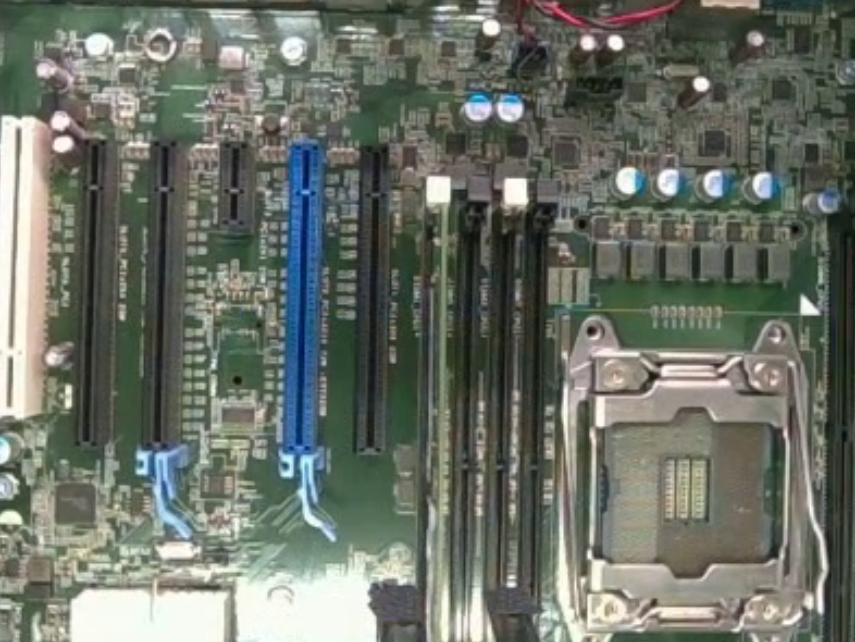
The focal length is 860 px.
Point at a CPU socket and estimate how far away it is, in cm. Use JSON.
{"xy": [686, 479], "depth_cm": 25.7}
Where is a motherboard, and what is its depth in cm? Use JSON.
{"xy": [314, 312], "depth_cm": 25.1}
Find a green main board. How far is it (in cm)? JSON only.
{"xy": [381, 79], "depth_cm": 26.0}
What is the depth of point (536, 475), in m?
0.26
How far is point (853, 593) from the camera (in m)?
0.26
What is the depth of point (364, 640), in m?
0.26
